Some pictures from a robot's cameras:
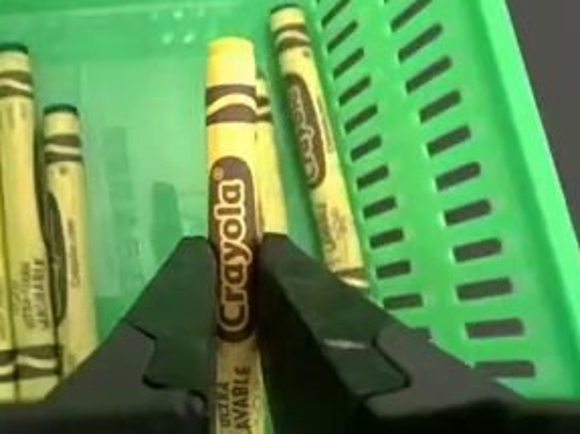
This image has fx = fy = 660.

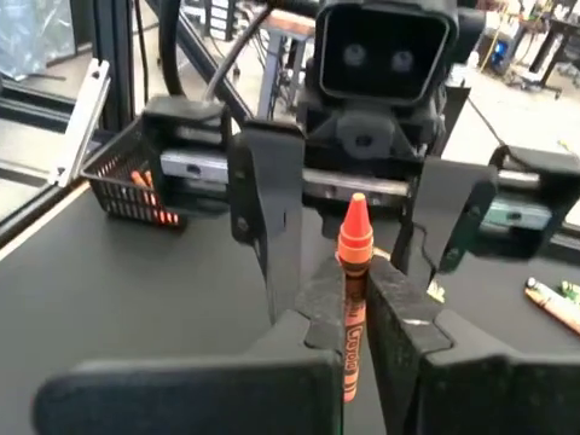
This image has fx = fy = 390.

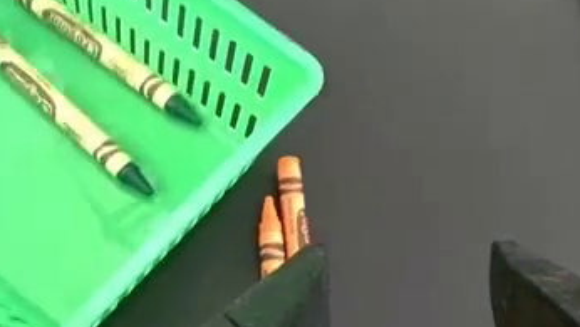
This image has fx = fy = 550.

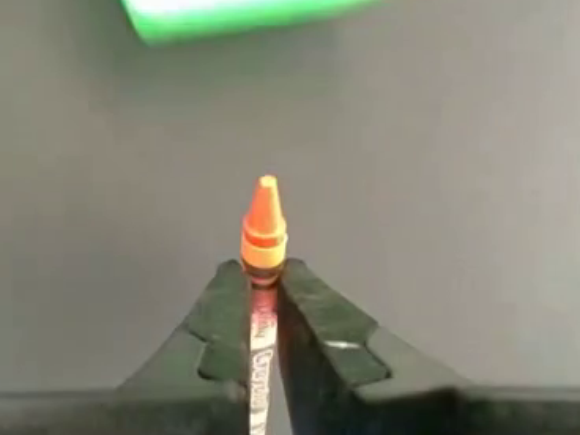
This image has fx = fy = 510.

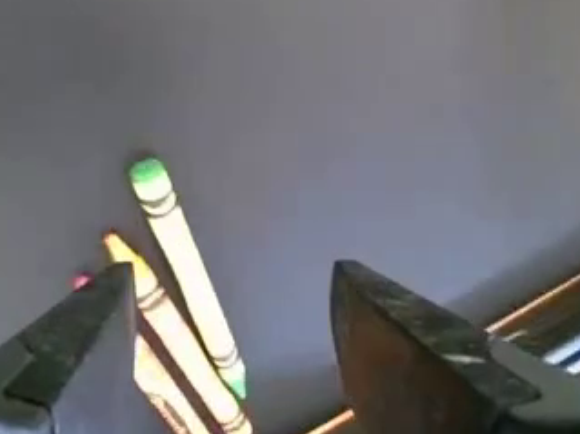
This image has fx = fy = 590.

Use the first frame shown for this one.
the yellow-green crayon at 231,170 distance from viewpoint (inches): 4.2
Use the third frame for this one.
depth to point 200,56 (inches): 7.7
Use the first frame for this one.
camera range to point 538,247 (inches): 4.3
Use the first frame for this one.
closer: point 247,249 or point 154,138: point 247,249
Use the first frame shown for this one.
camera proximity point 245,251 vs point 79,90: point 245,251
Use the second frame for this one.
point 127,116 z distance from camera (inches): 19.7
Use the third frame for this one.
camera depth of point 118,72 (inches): 8.5
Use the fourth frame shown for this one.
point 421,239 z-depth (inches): 9.5
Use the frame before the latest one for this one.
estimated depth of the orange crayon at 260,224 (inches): 3.9
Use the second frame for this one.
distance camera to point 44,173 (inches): 70.4
